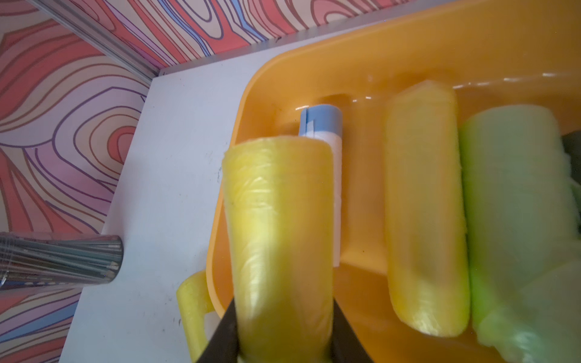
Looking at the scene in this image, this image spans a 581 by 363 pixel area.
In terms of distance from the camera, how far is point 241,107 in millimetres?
227

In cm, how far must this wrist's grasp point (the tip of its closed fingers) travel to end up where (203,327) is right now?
17.7

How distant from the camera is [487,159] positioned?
134 mm

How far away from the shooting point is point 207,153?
1.137 feet

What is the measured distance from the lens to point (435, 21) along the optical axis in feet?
0.495

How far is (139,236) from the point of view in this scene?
1.244ft

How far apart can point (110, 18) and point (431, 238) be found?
635 millimetres

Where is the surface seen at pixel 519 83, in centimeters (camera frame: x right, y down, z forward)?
(19.7, -7.5, 16.8)

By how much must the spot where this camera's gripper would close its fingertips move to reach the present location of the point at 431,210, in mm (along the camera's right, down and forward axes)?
(105, -32, 47)

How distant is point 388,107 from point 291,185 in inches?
5.85

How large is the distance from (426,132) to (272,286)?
6.02 inches

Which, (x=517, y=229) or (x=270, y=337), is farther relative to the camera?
(x=517, y=229)

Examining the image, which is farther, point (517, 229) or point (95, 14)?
point (95, 14)

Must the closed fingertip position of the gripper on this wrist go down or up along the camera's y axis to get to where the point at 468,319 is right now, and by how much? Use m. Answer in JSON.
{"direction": "down", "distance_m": 0.033}

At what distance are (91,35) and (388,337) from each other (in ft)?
2.250

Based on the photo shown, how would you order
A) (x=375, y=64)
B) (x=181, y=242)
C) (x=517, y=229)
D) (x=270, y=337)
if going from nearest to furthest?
1. (x=270, y=337)
2. (x=517, y=229)
3. (x=375, y=64)
4. (x=181, y=242)

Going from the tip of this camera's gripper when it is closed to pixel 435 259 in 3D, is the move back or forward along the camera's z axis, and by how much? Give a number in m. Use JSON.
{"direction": "forward", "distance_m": 0.042}

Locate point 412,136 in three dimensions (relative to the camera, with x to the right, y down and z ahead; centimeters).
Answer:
(10.0, -3.2, 15.4)

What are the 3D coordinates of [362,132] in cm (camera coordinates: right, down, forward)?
(9.1, -5.1, 22.4)

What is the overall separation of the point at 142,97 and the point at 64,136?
0.614ft

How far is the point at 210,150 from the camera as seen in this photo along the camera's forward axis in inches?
13.57

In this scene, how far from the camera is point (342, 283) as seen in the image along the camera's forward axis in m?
0.200

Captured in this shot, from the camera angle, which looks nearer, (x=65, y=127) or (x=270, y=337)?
(x=270, y=337)

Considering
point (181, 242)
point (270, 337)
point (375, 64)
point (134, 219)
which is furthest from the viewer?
point (134, 219)

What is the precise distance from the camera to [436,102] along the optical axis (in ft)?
0.493

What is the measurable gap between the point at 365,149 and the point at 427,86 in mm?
76

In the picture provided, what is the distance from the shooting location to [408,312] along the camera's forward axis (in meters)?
0.141
